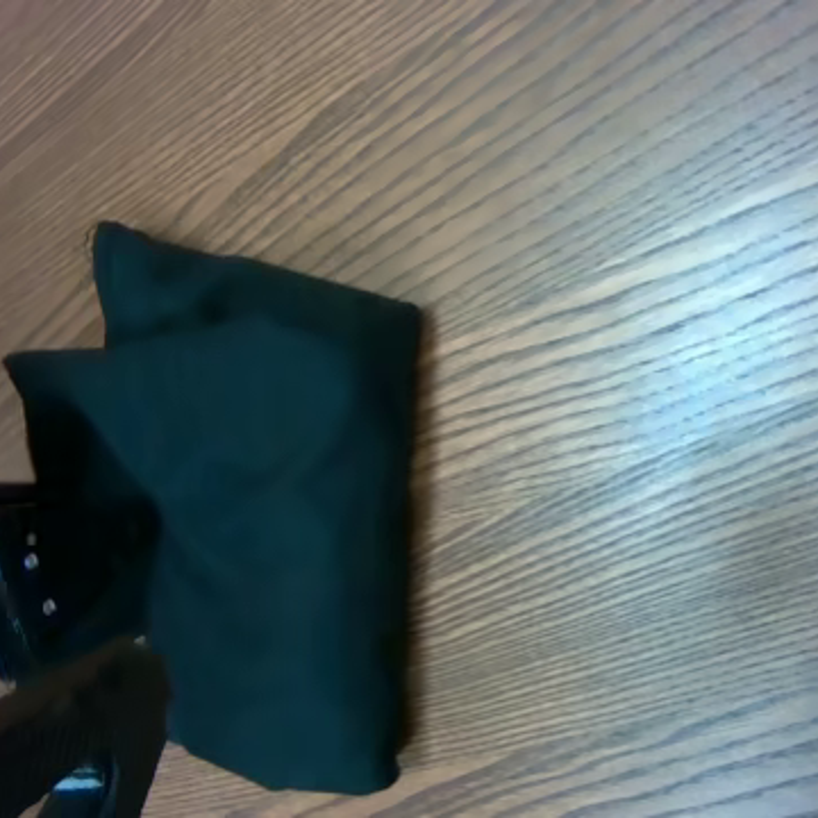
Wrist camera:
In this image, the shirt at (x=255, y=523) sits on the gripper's left.
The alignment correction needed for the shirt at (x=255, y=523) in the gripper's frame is 0.106 m to the left and 0.099 m down.
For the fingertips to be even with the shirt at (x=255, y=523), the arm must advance 0.183 m.
